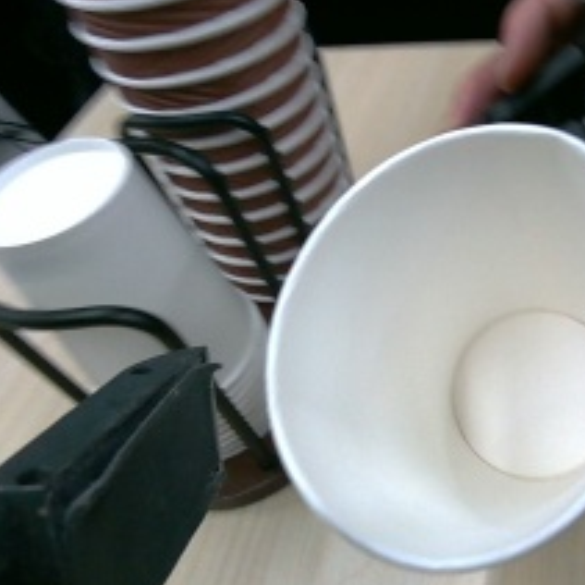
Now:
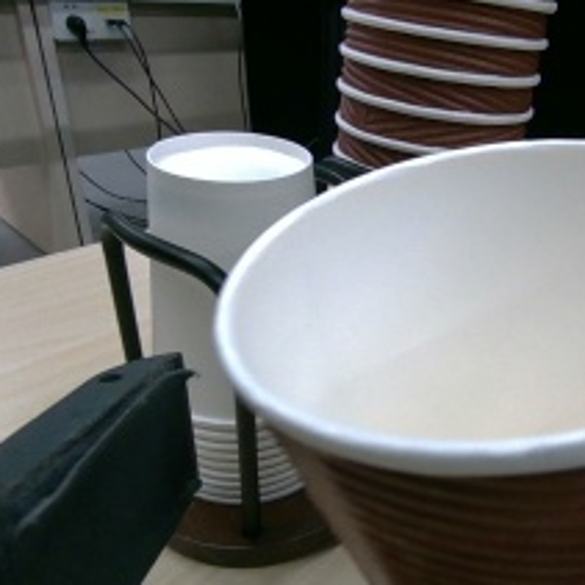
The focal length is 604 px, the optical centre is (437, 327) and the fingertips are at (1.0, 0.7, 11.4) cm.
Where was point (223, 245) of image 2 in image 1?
[106, 282]
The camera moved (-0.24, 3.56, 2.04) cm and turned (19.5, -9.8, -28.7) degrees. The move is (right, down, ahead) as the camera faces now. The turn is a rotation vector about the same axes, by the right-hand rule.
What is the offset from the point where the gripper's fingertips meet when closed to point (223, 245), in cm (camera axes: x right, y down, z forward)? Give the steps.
Same point in image 1: (106, 282)
Lens distortion: small
With the camera's turn undone = (106, 282) rotated by (-19.5, 9.8, 28.7) degrees = (237, 359)
Parallax in y = 359 - 245 = 114 px
Pixels from centre = 359 - 327 = 32 px
Depth = (focal length * move down - pixels from centre * move ahead) / parallax = (604 * 3.56 - 32 * 2.04) / 114 = (2150.24 - 65.28) / 114 = 2084.96 / 114 = 18.3 cm
Right of the camera = (x - centre x) * depth / focal length = (223 - 437) * 18.3 / 604 = -6.5 cm
Down from the camera = (y - centre y) * depth / focal length = (245 - 327) * 18.3 / 604 = -2.5 cm
Offset = (right, down, depth) - fingertips = (-6.5, -2.5, 18.3) - (1.0, 0.7, 11.4) = (-7.5, -3.2, 6.9) cm
If I closed now, would that point be between the fingertips? no
